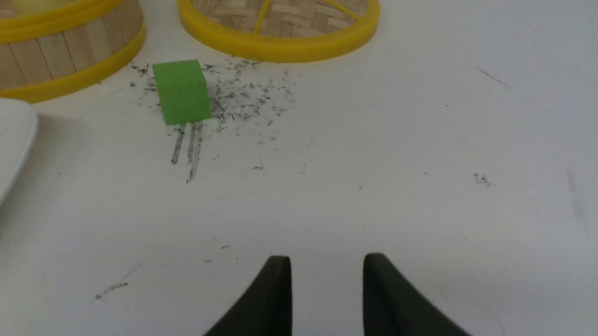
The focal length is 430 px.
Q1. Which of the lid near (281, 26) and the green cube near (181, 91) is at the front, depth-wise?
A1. green cube

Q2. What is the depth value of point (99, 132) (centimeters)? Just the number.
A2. 32.2

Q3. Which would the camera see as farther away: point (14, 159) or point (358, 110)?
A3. point (358, 110)

